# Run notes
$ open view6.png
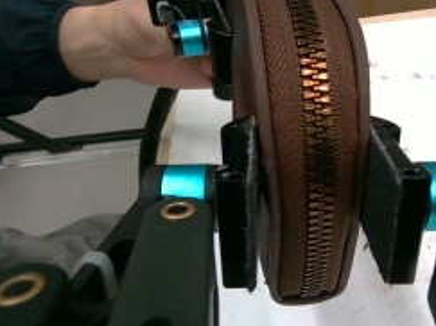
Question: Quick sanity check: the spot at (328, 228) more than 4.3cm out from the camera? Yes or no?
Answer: Yes

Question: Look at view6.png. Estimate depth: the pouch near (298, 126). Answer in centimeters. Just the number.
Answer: 9.5

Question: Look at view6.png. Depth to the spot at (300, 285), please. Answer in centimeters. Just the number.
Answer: 12.3

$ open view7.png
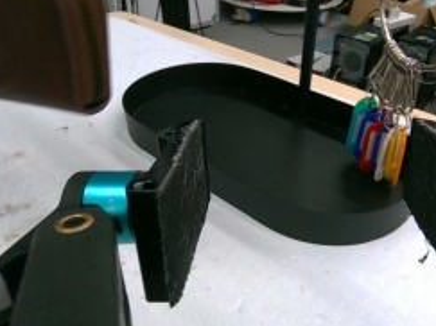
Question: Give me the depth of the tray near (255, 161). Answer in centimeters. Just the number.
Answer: 33.9

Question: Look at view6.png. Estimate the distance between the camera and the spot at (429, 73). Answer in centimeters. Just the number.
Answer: 42.0

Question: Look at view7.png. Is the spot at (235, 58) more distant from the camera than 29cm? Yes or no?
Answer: Yes

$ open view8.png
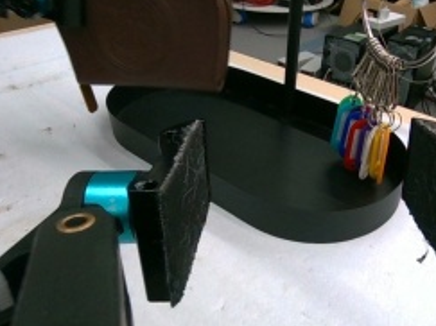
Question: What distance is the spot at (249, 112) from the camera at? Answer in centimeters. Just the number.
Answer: 41.3

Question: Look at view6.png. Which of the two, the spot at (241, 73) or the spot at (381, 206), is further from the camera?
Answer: spot at (241, 73)

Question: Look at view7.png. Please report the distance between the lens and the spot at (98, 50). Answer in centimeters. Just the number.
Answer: 18.8

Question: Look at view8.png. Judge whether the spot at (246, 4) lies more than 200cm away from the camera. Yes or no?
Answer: Yes

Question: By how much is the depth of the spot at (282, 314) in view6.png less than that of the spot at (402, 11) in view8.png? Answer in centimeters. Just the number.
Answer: 186.9

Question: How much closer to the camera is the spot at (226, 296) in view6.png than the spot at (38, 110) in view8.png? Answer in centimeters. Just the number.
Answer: 19.2

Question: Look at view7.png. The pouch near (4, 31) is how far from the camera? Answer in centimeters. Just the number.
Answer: 18.9

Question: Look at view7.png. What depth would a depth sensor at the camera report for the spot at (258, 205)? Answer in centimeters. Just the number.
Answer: 26.9

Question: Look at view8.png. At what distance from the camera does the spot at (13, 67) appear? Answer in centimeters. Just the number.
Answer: 53.2

